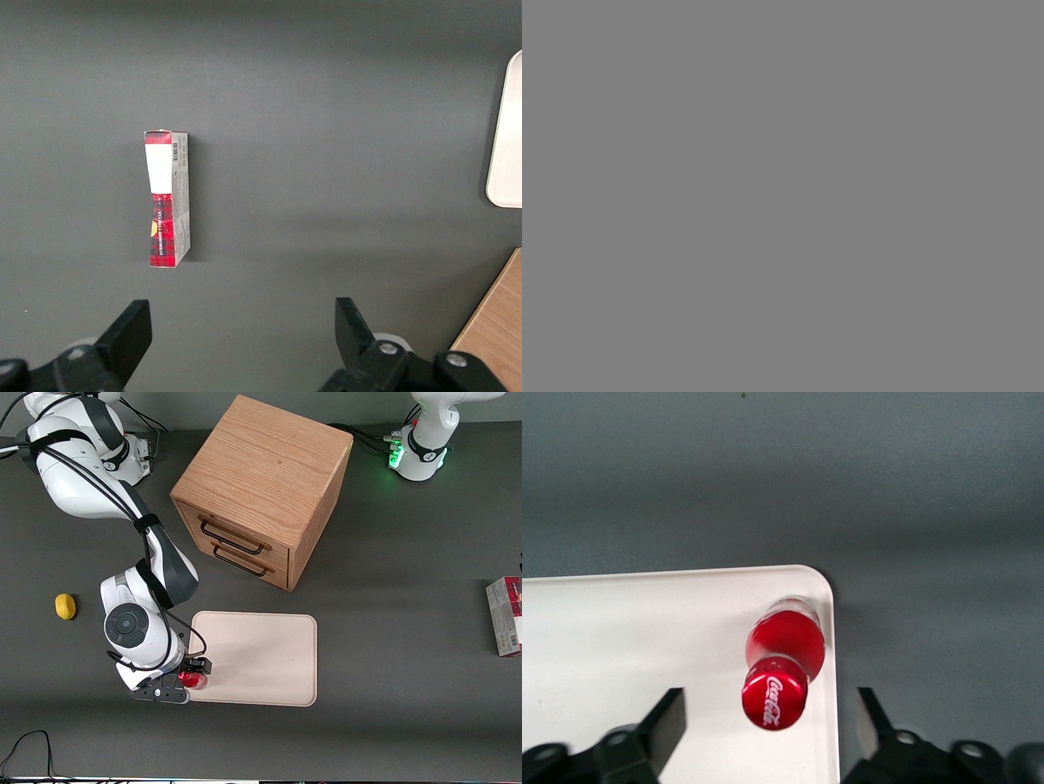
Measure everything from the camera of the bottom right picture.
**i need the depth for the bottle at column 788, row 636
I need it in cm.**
18.6

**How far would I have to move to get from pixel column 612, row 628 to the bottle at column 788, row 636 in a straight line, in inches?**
8.5

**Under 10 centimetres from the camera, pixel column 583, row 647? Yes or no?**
No

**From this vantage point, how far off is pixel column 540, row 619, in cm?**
31.4

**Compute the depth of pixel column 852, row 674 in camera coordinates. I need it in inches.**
12.3

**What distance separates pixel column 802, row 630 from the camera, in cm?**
19.4

